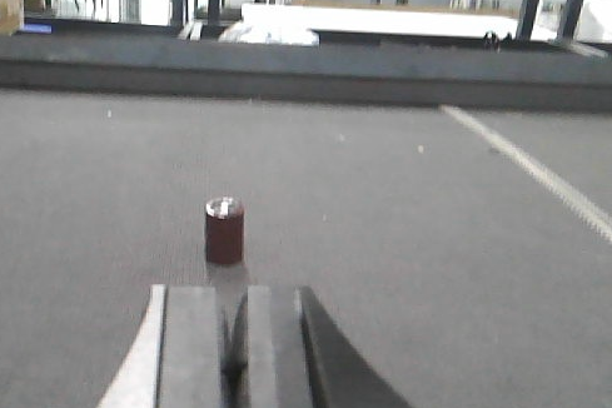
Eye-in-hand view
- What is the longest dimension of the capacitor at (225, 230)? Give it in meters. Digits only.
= 0.05
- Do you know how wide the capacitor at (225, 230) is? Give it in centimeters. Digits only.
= 3
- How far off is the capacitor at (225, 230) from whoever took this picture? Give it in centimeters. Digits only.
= 45
